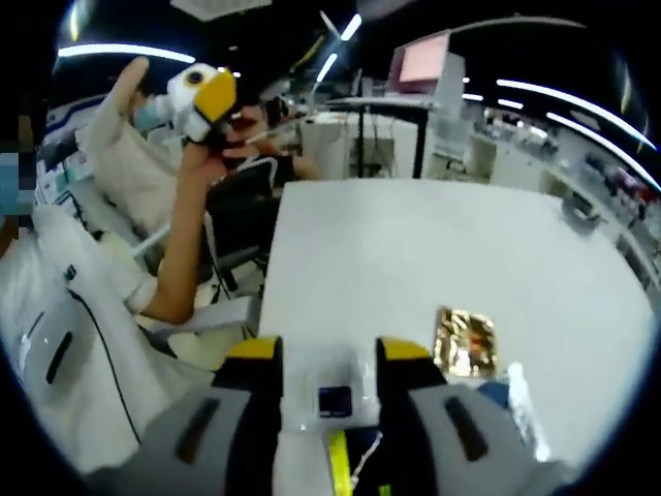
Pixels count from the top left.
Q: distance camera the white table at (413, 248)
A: About 24.5 cm.
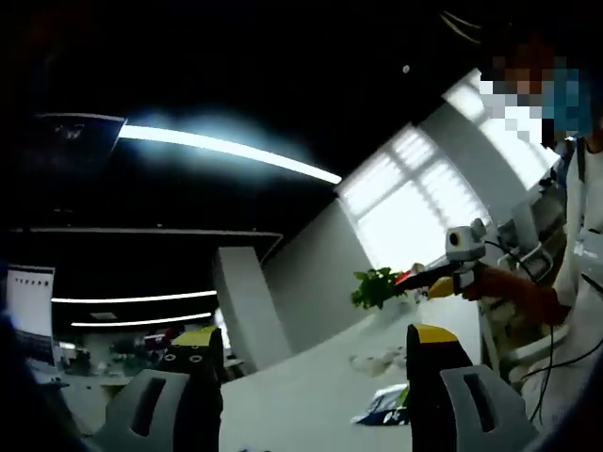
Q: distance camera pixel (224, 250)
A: About 310.0 cm.
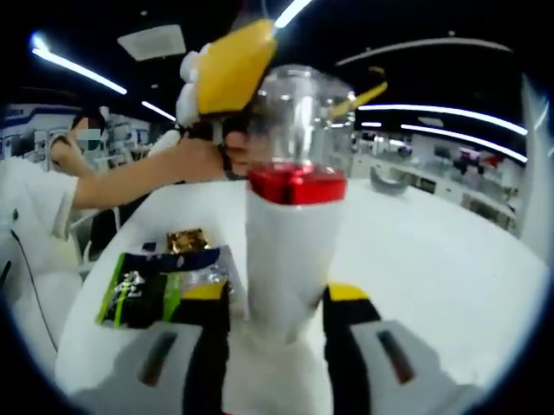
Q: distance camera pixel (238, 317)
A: About 13.2 cm.
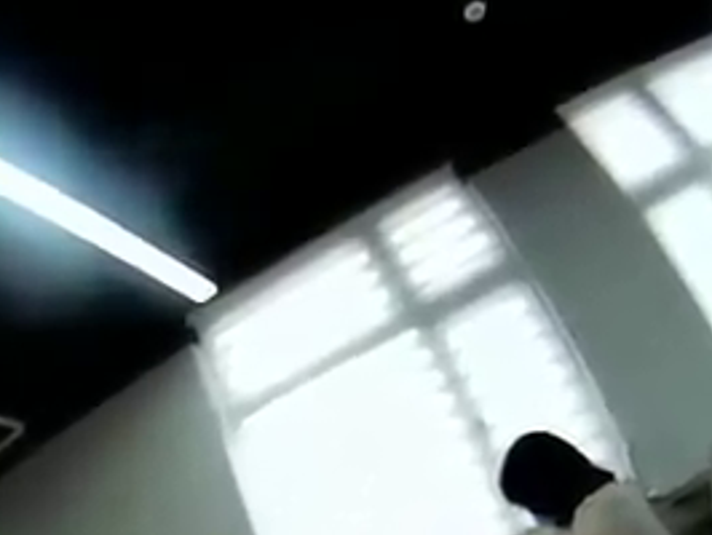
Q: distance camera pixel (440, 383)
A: About 254.4 cm.
